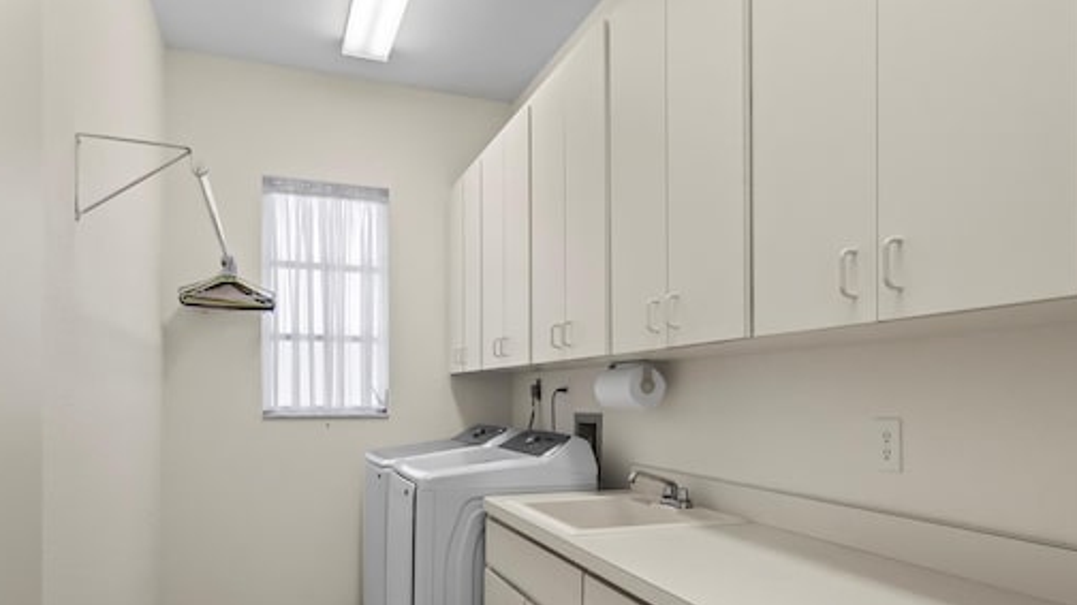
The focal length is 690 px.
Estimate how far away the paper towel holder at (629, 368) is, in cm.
231.8
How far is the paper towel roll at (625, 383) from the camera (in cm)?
231.1
